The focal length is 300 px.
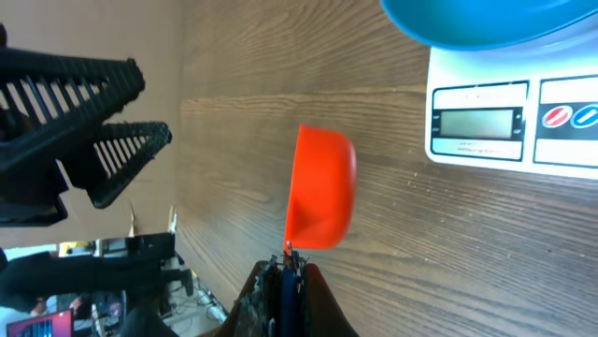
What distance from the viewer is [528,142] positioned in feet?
0.682

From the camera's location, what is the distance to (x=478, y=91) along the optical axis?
0.745 feet

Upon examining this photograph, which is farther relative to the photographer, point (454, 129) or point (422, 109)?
point (422, 109)

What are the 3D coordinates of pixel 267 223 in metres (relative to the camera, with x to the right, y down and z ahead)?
(-0.046, 0.090, 0.486)

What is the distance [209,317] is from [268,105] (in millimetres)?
3249

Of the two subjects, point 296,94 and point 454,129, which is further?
point 296,94

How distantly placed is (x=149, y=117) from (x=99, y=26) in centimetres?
21.9

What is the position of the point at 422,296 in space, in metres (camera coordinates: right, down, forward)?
(0.119, 0.122, 0.285)

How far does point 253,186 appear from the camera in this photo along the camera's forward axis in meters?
0.519

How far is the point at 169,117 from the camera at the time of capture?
2.579ft

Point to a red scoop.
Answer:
(321, 187)

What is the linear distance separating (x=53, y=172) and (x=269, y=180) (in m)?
0.321

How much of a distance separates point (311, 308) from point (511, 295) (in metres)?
0.241

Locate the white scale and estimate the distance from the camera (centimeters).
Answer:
[510, 126], 21.5 centimeters

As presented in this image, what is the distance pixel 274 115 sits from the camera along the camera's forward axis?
47.1 centimetres

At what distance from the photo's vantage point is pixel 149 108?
2.484 feet

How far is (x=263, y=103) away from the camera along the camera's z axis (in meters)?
0.494

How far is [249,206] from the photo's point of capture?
20.87 inches
